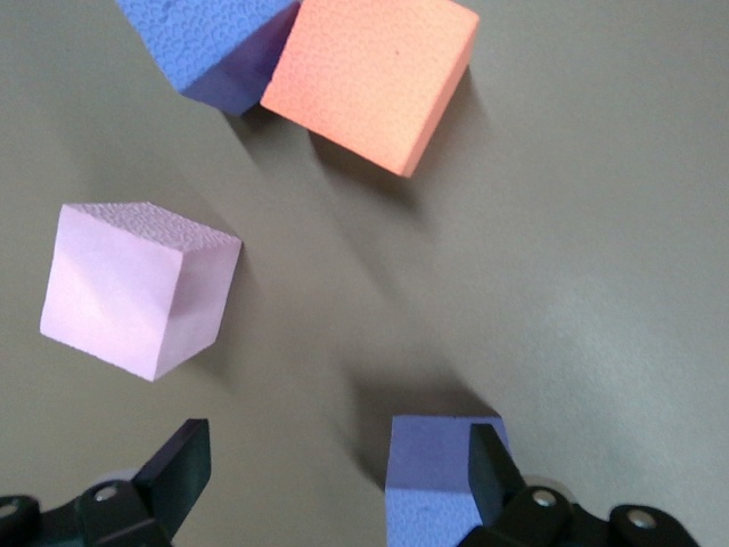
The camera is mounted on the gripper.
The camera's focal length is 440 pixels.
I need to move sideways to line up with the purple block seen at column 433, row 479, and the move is 0.039 meters to the right.
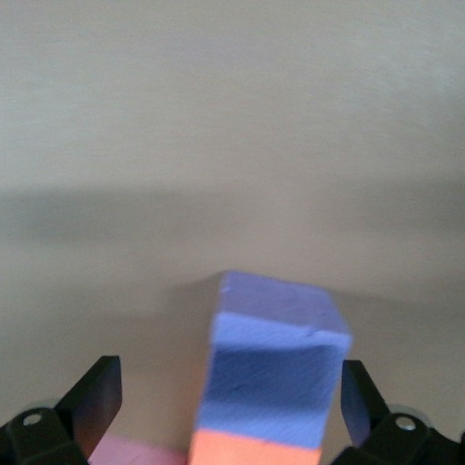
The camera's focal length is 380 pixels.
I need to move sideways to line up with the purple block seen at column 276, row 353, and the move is 0.019 meters to the right.
